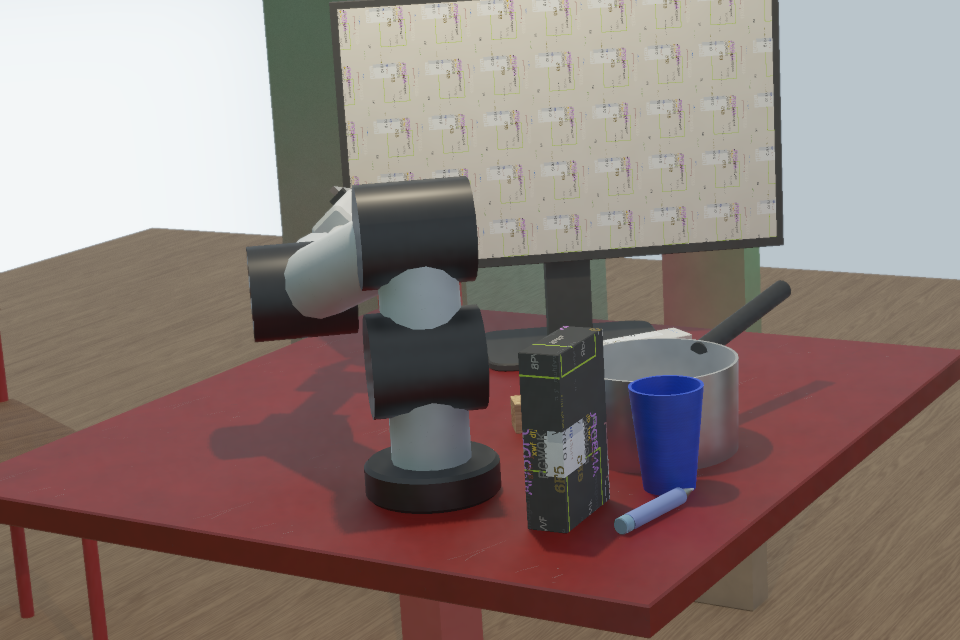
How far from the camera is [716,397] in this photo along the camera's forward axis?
190.3 centimetres

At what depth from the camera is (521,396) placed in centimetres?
173.9

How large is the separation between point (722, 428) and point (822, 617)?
188.7cm

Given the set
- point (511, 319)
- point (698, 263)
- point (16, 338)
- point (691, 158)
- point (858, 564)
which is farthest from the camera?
point (16, 338)

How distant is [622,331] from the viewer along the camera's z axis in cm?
242.1

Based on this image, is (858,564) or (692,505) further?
(858,564)

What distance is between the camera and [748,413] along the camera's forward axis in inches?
81.99

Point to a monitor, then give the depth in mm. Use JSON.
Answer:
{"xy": [571, 129], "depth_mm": 2322}

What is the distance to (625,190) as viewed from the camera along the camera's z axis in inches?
92.33

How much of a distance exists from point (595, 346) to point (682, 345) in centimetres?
27.0

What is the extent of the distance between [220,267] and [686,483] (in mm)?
5535

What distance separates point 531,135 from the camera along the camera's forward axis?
91.33 inches

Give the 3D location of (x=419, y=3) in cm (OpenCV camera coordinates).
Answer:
(-7.1, -37.4, 227.3)

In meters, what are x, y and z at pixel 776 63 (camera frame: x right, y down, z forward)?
(0.358, -0.310, 2.325)

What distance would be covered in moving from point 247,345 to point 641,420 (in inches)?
169.74

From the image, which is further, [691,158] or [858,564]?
[858,564]

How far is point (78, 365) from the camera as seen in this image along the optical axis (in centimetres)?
592.3

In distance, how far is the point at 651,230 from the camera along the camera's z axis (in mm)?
2360

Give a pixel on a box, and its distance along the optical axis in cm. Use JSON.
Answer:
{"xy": [564, 428], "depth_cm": 173.3}
